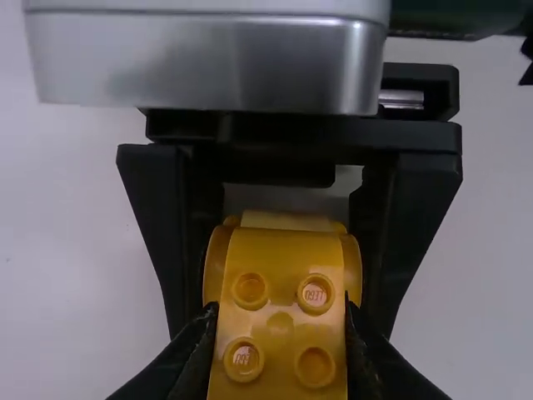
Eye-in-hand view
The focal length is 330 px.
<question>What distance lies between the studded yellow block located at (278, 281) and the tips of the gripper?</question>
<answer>0.6 in</answer>
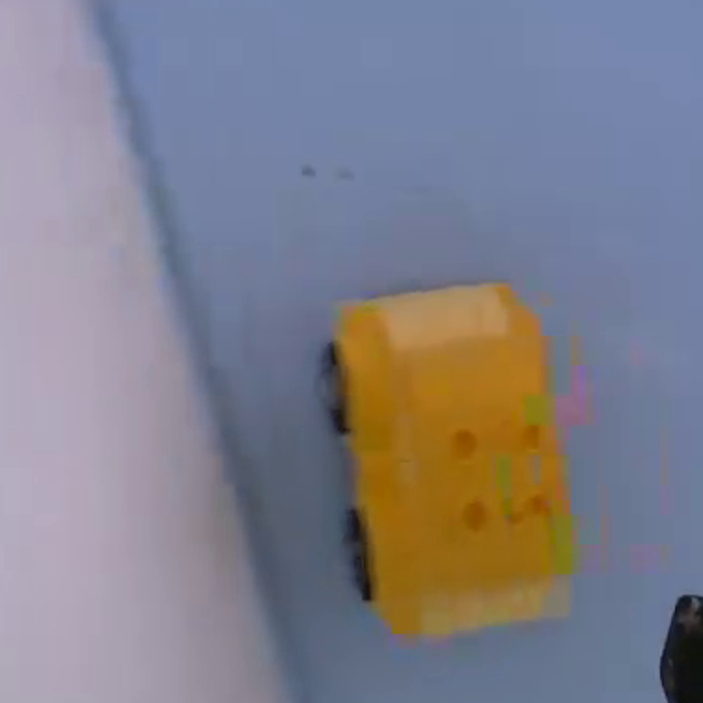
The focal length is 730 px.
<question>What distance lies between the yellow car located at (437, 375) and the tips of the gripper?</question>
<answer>4.2 in</answer>
